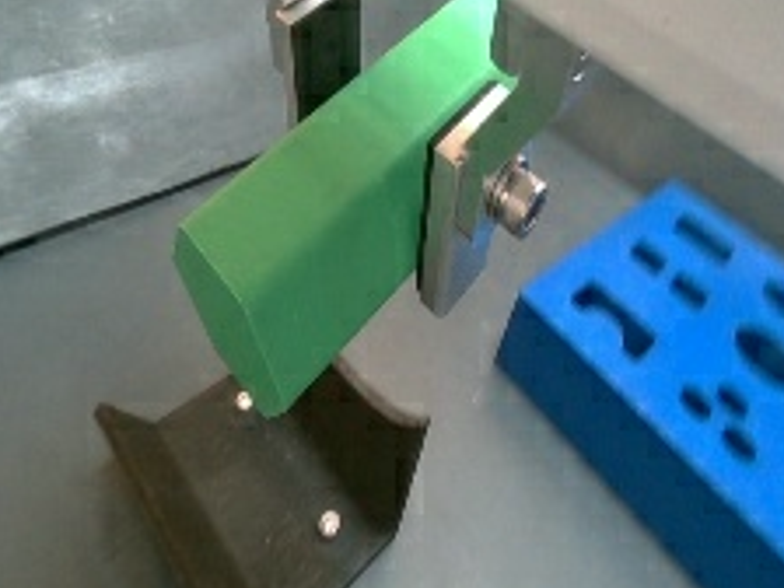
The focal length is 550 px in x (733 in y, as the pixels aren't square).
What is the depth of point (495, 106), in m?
0.124
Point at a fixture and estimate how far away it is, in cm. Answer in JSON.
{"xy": [253, 519], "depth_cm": 27.8}
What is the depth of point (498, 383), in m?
0.373
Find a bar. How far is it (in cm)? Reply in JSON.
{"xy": [313, 222], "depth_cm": 12.1}
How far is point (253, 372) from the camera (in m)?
0.134
